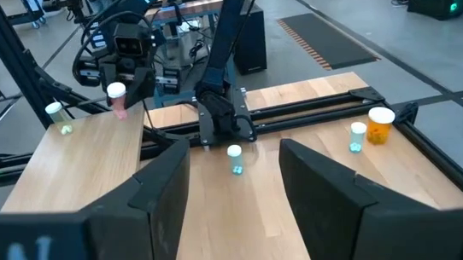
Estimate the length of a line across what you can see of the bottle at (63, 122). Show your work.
Physical size ≈ 6.5 cm
Edge pixels: (51, 104), (70, 132)
Size in pixels = √((70 - 51)² + (132 - 104)²) = 34 px
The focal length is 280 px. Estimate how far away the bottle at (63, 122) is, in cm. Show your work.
Distance = focal length × physical size / size in pixels = 280 × 6.5 / 34 = 53.5 cm
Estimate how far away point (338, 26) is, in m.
3.30
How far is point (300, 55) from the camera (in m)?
2.85
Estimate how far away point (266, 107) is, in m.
0.71
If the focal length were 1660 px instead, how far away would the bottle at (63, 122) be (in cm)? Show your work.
Distance = focal length × physical size / size in pixels = 1660 × 6.5 / 34 = 317.4 cm
